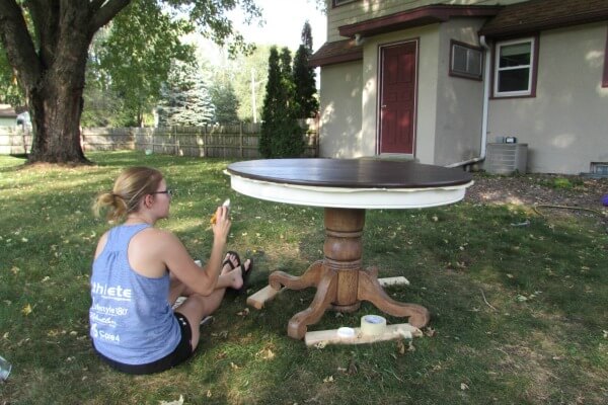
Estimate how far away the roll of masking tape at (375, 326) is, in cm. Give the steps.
Opposite edges: (360, 325), (387, 325)
Real size ≈ 15.0 cm
Size in pixels = 387 − 360 = 27 px
Focal length ≈ 450 px
Depth = focal length × real size ÷ size in pixels = 450 × 15.0 ÷ 27 = 250.0 cm
